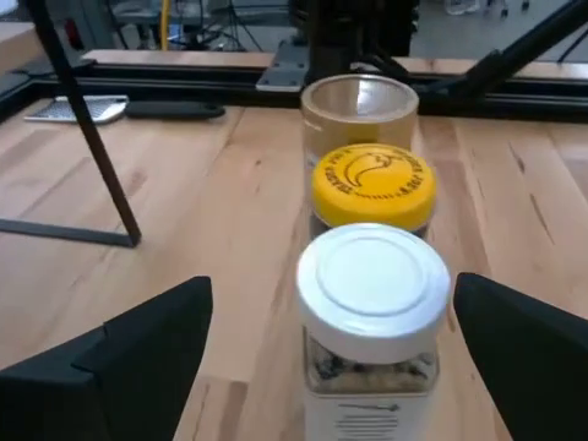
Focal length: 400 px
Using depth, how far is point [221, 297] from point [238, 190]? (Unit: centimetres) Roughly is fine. about 12 centimetres
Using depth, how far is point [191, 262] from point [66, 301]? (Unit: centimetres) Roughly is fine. about 8 centimetres
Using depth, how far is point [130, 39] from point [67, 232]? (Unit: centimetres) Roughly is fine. about 291 centimetres
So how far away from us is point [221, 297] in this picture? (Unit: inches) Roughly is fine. about 10 inches
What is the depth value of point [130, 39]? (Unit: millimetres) about 2757 millimetres
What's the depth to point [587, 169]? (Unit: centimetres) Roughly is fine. about 35 centimetres
